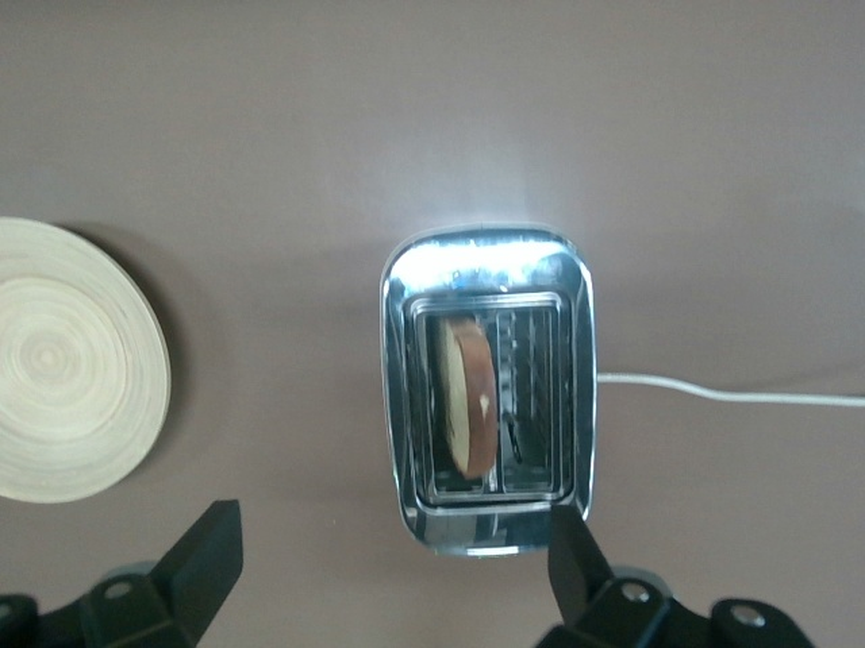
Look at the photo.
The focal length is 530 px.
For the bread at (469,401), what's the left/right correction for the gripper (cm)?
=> Right 3.3 centimeters.
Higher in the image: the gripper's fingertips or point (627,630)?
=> The gripper's fingertips.
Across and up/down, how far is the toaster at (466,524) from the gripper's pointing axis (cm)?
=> Right 3.6 centimeters and down 11.6 centimeters.
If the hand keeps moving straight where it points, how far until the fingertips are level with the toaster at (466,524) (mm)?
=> 218 millimeters.
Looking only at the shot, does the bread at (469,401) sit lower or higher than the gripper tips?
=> Higher.
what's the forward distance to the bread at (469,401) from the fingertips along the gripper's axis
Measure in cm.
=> 16.5 centimeters.
